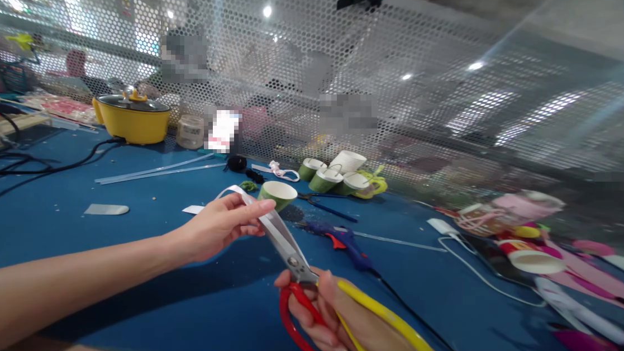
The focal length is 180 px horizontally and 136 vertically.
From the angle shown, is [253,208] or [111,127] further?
[111,127]

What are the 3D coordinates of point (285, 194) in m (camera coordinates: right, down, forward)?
(-0.050, 0.047, 0.339)

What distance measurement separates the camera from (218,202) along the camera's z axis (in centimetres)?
18.6

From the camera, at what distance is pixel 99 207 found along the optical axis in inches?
6.90

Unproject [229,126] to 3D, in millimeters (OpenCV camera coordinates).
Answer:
(-235, -193, 480)

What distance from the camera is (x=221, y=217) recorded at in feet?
0.506

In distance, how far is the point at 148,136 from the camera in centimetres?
34.8

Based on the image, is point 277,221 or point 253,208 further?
point 277,221

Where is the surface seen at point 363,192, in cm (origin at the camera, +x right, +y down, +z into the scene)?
(13.7, 7.0, 63.0)

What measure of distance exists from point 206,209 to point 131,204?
18.4 centimetres

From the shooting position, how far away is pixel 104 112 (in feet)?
0.919

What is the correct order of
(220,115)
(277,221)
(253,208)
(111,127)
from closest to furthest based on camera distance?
1. (253,208)
2. (277,221)
3. (111,127)
4. (220,115)

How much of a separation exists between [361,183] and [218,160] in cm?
42.0

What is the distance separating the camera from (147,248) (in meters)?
0.113

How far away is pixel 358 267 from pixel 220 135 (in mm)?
513

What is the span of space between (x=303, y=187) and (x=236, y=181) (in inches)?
8.14

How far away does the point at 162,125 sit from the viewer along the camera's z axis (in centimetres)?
36.6

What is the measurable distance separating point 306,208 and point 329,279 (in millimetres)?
293

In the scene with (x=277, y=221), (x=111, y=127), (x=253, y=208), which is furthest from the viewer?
(x=111, y=127)

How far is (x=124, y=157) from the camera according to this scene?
294 millimetres

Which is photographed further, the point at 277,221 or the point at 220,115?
the point at 220,115

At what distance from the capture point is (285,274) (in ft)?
0.631

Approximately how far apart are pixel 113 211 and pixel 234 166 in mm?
302
